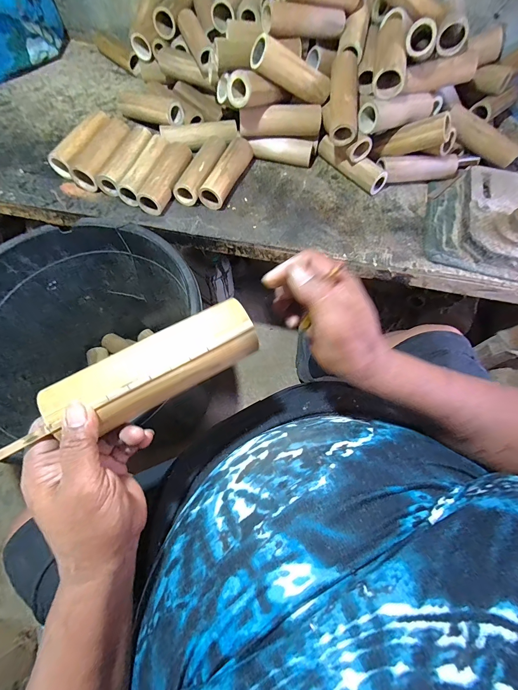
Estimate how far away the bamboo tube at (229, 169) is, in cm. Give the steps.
Edge pixels: (247, 140), (205, 207)
Actual span: about 17.5 cm
Apparent span = sqrt((247 - 205)^2 + (207 - 140)^2) = 79 px
Focal length: about 310 px
Distance from the camera = focal length * actual span / apparent span = 310 * 17.5 / 79 = 68.7 cm
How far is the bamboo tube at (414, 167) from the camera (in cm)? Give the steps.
Edge pixels: (382, 168), (458, 163)
Actual span: about 17.5 cm
Apparent span = sqrt((458 - 382)^2 + (168 - 163)^2) = 76 px
Distance from the camera = focal length * actual span / apparent span = 310 * 17.5 / 76 = 71.4 cm
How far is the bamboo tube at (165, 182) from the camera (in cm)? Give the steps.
Edge pixels: (181, 143), (146, 212)
Actual span: about 17.2 cm
Apparent span = sqrt((181 - 146)^2 + (212 - 143)^2) = 77 px
Distance from the camera = focal length * actual span / apparent span = 310 * 17.2 / 77 = 69.2 cm
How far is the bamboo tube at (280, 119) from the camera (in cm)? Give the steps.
Edge pixels: (239, 121), (321, 121)
Actual span: about 18.4 cm
Apparent span = 321 - 239 = 82 px
Distance from the camera = focal length * actual span / apparent span = 310 * 18.4 / 82 = 69.6 cm
